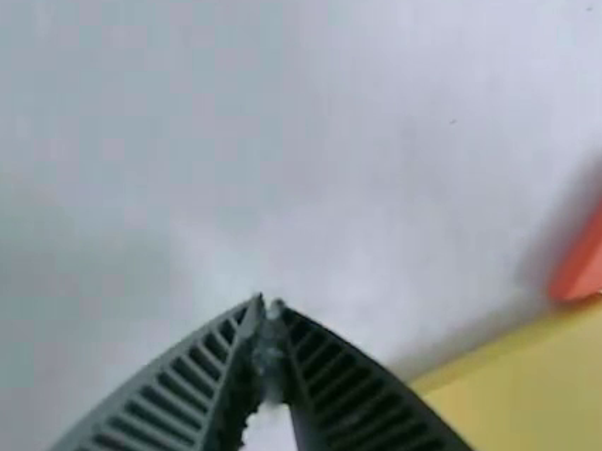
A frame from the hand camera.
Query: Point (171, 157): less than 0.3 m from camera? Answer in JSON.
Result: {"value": true}
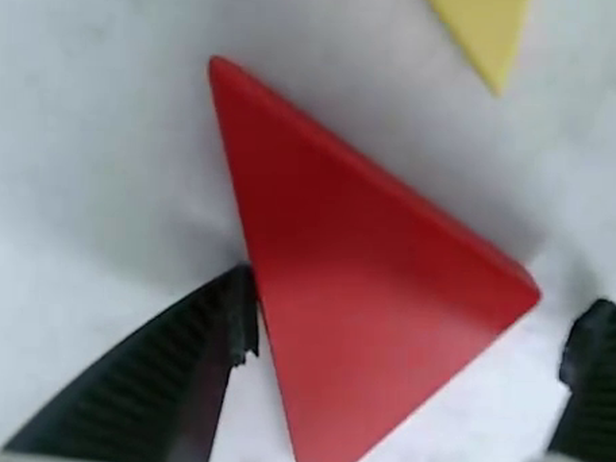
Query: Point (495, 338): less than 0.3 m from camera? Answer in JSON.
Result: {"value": true}
